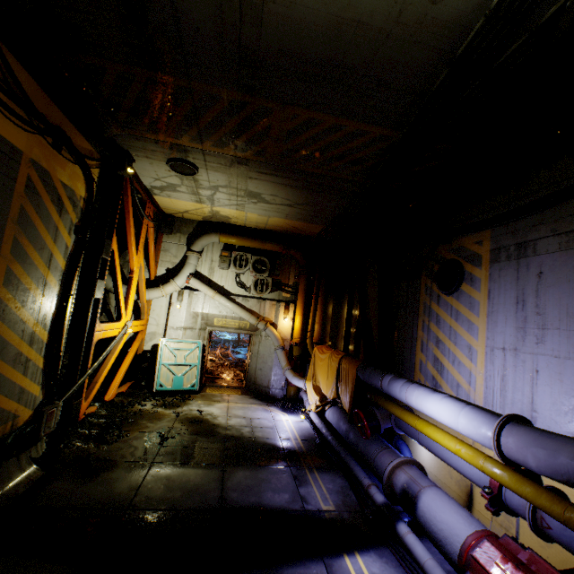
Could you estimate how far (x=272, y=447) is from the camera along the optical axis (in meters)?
7.54

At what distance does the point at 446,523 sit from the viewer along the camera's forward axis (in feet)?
14.1

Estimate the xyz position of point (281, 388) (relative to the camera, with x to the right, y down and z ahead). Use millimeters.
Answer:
(-249, 4339, 12234)

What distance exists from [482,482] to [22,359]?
767 centimetres

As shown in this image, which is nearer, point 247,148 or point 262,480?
point 262,480

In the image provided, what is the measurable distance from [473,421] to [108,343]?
39.2 feet

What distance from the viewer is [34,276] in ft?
16.1

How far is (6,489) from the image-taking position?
15.4ft

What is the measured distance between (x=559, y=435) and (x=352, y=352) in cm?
820

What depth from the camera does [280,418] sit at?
9.75 metres

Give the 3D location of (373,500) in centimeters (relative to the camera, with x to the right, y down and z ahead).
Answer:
(163, 400, 539)

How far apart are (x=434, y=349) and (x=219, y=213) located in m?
8.89

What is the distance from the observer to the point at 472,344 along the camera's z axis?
226 inches

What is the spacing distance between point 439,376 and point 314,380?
16.0 ft

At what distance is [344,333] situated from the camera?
11633 millimetres

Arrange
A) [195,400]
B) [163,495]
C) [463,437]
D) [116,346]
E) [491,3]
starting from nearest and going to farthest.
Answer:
1. [491,3]
2. [163,495]
3. [463,437]
4. [116,346]
5. [195,400]

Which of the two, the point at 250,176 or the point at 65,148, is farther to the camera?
the point at 250,176

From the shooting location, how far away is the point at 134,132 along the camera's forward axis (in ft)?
21.5

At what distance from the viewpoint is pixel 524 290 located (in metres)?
4.85

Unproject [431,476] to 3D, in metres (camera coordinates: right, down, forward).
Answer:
(3.17, 4.15, 6.29)

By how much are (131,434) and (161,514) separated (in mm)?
3247

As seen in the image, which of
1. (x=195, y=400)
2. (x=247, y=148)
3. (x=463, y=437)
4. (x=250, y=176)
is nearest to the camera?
(x=463, y=437)

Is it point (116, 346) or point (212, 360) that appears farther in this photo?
point (212, 360)
